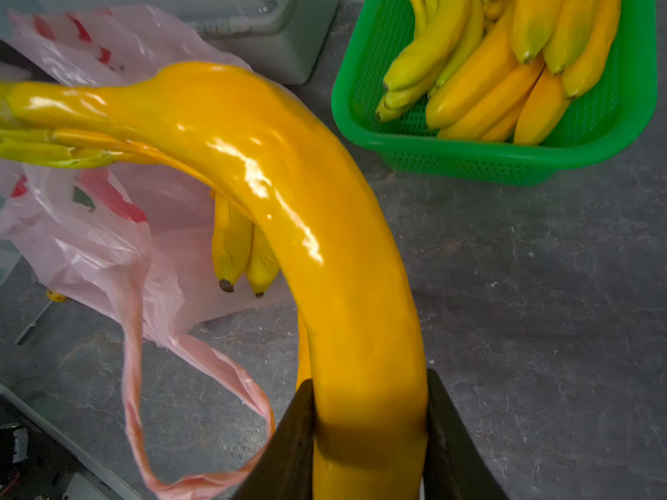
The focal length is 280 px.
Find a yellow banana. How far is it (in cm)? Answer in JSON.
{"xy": [530, 37], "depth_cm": 23.0}
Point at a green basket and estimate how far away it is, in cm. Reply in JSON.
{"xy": [608, 117], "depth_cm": 23.5}
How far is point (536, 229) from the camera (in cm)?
29.5
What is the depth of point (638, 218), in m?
0.28
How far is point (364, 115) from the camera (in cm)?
31.6
